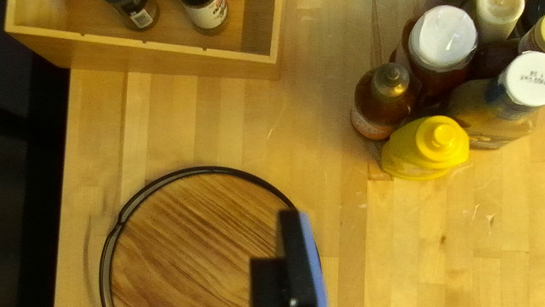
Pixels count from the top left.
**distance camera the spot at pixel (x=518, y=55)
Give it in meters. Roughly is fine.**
Roughly 0.51 m.

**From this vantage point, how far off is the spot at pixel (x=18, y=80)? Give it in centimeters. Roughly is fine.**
The camera is 89 cm from the spot at pixel (x=18, y=80).

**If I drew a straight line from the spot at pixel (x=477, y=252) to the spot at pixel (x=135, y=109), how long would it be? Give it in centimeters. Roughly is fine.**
Somewhere around 41 cm.

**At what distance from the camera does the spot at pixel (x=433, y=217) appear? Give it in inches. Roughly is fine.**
That's 26 in.

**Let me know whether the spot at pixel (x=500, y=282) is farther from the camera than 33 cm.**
Yep

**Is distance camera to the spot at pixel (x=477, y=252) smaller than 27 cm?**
Nope

